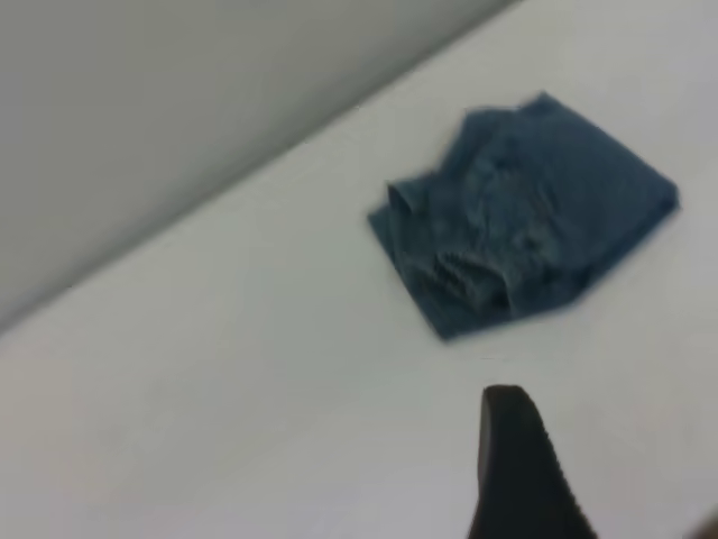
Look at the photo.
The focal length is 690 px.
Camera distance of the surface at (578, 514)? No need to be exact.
0.09 meters.
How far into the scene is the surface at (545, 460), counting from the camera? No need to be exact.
0.10 meters.
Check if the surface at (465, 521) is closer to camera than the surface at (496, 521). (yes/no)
No.
